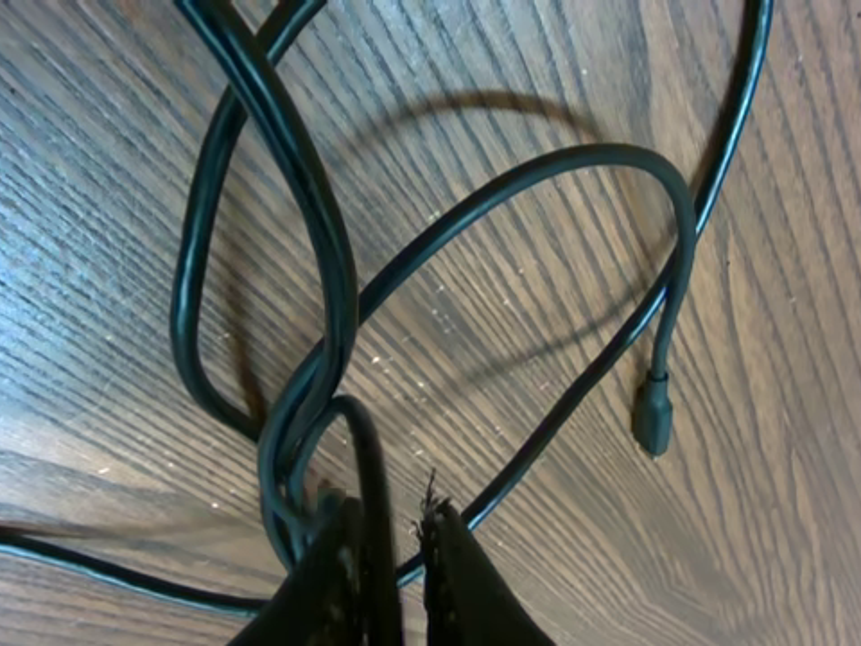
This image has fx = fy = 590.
### Determine the axial distance between the fingertips and the small plug at column 652, row 413.
[1] 9.1 centimeters
[2] 22.4 centimeters
[3] 35.2 centimeters
[4] 14.3 centimeters
[1]

### Which way to the small plug at column 652, row 413 from the tool tip, left or right?
[1] left
[2] right
[2]

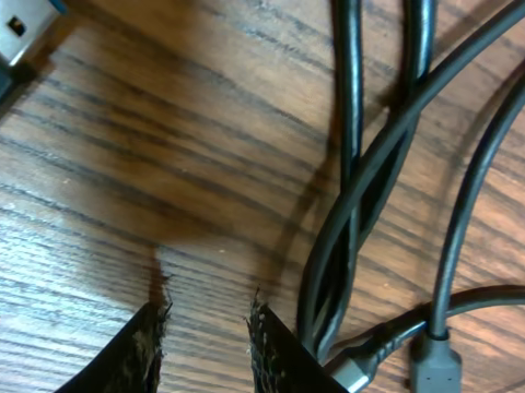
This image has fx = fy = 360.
### Determine the axial distance between the fingertips and the black plug at column 435, row 360.
0.6 centimeters

### Which way to the black plug at column 435, row 360 from the tool tip, left or right?
[1] right
[2] left
[1]

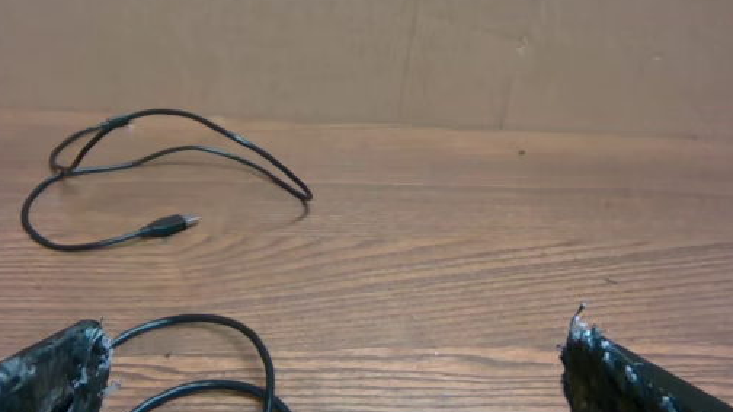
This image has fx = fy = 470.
### Determine the axial distance between the fingertips and the small plug at column 172, row 224.
[1] 7.0 centimeters
[2] 26.5 centimeters
[3] 13.6 centimeters
[4] 3.6 centimeters
[2]

### Which way to the small plug at column 172, row 224 from the tool tip, left or right?
[1] right
[2] left
[2]

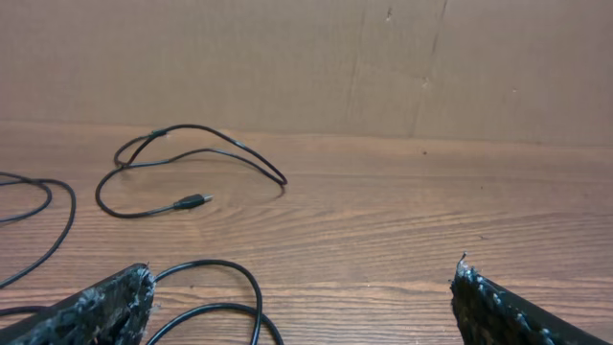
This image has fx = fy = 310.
### Determine the axial distance between the fingertips and the small plug at column 194, row 200.
[1] 15.4 centimeters
[2] 26.2 centimeters
[2]

### Which way to the small plug at column 194, row 200 from the tool tip, left or right?
[1] right
[2] left
[2]

